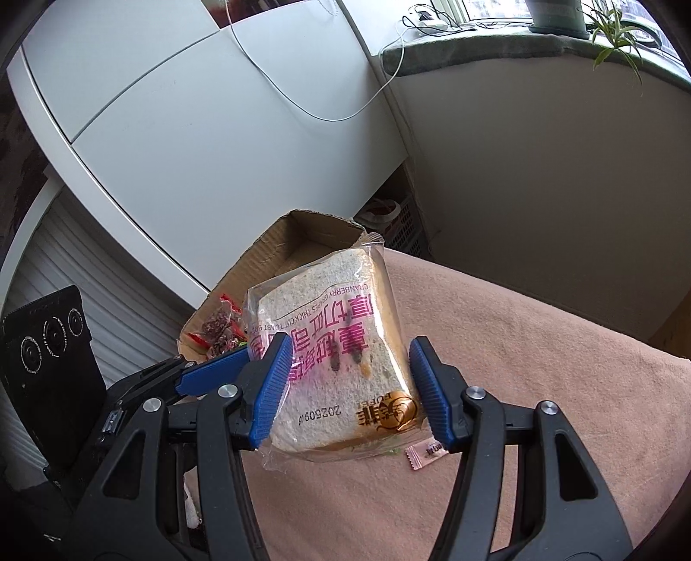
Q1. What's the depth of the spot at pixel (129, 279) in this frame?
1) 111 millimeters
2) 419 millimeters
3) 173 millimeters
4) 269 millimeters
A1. 2) 419 millimeters

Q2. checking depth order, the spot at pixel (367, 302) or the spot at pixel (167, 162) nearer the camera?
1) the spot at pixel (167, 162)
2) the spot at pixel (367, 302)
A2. 2) the spot at pixel (367, 302)

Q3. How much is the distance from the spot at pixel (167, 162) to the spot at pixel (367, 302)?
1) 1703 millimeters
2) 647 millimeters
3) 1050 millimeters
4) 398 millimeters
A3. 4) 398 millimeters

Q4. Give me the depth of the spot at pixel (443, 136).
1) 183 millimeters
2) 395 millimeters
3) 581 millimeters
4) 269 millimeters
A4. 3) 581 millimeters

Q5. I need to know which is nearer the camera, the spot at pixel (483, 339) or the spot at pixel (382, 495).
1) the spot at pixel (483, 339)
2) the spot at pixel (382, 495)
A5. 2) the spot at pixel (382, 495)

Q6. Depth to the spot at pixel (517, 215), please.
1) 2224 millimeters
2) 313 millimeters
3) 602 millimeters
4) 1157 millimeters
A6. 3) 602 millimeters

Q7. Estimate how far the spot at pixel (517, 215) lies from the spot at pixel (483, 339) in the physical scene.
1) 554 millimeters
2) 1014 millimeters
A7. 1) 554 millimeters

